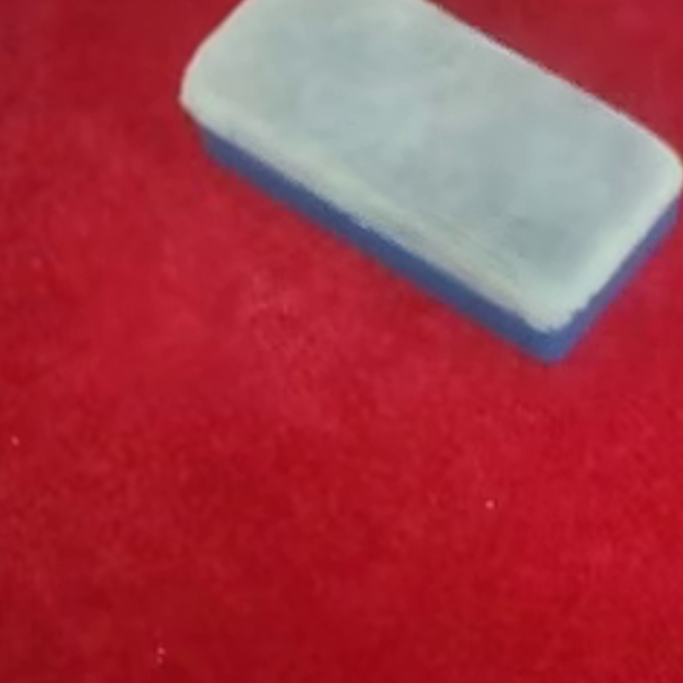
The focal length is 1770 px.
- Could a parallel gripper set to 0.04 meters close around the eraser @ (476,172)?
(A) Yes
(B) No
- B
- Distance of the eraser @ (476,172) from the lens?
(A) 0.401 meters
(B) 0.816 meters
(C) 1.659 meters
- A
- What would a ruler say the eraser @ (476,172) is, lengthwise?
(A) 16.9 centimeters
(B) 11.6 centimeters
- B
